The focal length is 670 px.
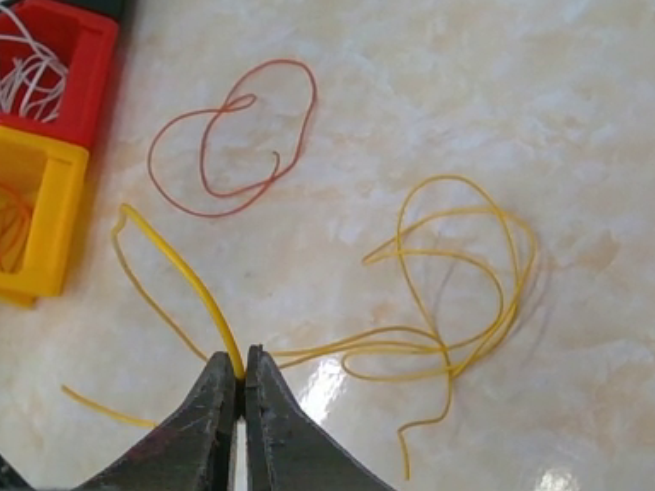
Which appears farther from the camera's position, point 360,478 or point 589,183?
point 589,183

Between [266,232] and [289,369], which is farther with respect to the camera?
[266,232]

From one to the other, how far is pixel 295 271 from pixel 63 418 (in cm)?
19.8

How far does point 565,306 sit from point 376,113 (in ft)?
0.553

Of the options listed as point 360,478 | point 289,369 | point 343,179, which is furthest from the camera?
point 343,179

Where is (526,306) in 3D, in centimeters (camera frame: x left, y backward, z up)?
(-9.7, -33.9, -3.0)

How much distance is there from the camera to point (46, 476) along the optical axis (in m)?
0.432

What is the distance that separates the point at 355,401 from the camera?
0.358 metres

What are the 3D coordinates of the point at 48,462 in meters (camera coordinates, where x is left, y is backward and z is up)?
(0.192, -0.437, -0.150)

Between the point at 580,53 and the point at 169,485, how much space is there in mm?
366

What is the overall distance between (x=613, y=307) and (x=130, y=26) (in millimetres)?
459

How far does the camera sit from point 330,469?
83 millimetres

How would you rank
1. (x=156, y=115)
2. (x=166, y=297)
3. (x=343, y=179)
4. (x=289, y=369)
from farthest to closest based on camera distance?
(x=156, y=115), (x=166, y=297), (x=343, y=179), (x=289, y=369)

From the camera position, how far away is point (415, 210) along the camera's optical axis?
387mm

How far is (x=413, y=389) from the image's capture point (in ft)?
1.139

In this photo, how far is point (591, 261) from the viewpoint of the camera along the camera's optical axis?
33.4cm

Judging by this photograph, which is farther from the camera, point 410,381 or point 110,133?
point 110,133

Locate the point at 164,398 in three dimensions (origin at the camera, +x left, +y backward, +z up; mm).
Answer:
(104, -414, -97)

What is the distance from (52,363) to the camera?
0.470m

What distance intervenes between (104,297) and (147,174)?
0.099 meters

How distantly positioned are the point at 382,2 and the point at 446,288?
0.691 feet

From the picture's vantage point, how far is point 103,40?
535mm

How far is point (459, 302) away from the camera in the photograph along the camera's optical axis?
0.355 meters
